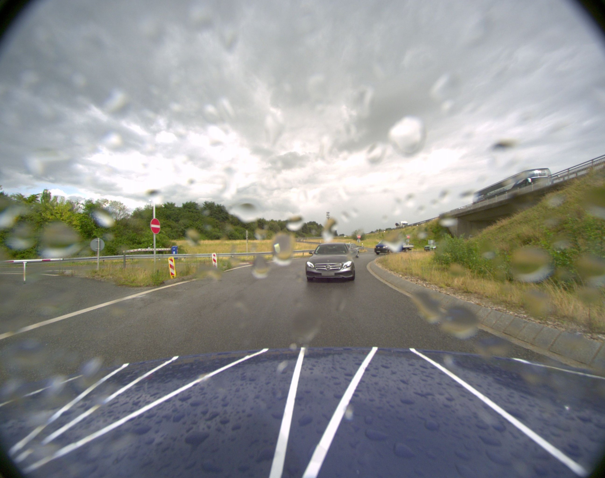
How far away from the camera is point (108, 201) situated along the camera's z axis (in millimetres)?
30118

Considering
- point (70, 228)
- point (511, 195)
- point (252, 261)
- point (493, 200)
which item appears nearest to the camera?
point (252, 261)

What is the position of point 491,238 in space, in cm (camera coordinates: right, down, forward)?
(1319, -22, 1493)

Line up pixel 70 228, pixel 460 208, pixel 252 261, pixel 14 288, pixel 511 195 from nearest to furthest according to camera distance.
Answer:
pixel 14 288, pixel 252 261, pixel 70 228, pixel 511 195, pixel 460 208

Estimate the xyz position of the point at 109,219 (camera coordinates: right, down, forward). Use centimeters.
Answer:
(-2914, -318, 3184)

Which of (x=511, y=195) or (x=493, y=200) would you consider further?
(x=493, y=200)

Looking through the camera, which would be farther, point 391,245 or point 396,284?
point 391,245

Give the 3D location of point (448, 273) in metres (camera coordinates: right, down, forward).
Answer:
(5.97, 1.32, 8.74)

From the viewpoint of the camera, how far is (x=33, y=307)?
5.80 m

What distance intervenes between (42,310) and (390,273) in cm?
1093

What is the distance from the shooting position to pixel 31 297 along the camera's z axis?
6.88m

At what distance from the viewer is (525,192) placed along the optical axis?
2382 cm

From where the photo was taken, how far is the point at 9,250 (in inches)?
873

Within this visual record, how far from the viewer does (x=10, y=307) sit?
588 centimetres

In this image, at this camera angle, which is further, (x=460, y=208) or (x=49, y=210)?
(x=460, y=208)

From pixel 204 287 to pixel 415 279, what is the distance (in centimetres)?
785

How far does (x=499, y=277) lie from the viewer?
7318mm

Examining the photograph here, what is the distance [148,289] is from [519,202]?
36.5 meters

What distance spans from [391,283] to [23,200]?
41.5m

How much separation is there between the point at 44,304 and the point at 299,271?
9.33 meters

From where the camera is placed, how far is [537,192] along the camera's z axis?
2183cm

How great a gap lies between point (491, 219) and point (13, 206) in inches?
2759

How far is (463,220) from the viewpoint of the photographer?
41.0 m
